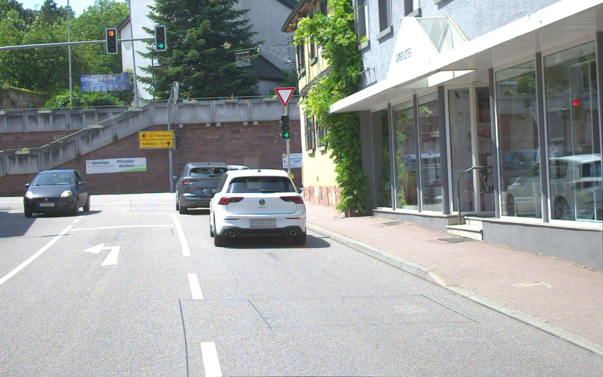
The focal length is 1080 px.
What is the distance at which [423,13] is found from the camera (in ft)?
68.8

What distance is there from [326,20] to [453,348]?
24.4 m

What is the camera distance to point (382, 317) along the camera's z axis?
11026 mm

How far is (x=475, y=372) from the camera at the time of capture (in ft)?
26.5

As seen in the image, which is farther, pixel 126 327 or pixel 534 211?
pixel 534 211

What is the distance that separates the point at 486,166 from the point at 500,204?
31.5 inches

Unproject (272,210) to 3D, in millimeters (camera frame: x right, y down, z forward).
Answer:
(-498, 457, 19667)

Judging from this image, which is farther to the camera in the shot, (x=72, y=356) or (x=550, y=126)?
(x=550, y=126)

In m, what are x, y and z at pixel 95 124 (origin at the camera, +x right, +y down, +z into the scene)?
(-12.44, -3.64, 65.60)

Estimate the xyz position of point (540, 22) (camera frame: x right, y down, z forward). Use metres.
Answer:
(2.84, -1.90, 12.69)

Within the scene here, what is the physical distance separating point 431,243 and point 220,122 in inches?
1816

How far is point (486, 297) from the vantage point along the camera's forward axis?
1221 centimetres

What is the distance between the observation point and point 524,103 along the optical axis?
17920 mm

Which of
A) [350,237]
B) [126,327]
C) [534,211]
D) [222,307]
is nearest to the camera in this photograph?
[126,327]

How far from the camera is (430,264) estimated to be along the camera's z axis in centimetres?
1527

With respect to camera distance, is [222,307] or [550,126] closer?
[222,307]

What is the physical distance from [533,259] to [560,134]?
1790 millimetres

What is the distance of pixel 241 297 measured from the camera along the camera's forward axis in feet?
41.5

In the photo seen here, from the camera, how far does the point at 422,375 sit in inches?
310

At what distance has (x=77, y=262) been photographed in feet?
58.7

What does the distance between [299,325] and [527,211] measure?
296 inches

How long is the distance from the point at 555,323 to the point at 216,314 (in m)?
3.42

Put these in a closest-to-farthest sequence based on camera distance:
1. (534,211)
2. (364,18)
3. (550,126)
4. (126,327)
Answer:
(126,327)
(550,126)
(534,211)
(364,18)
